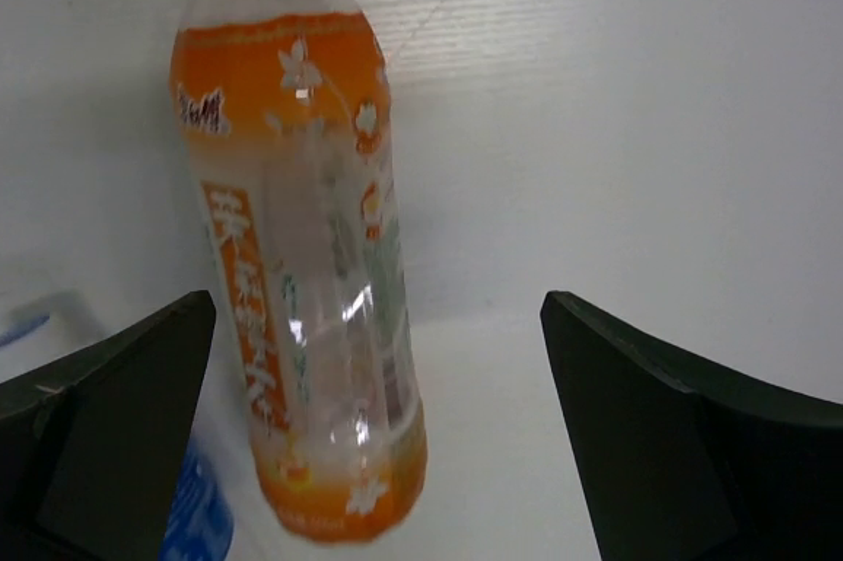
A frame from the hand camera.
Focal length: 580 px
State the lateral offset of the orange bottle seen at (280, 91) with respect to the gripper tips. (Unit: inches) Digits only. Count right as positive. -0.9
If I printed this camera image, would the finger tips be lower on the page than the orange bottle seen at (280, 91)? yes
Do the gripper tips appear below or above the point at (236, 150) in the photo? below
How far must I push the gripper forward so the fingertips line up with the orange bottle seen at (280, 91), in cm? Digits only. 4.0
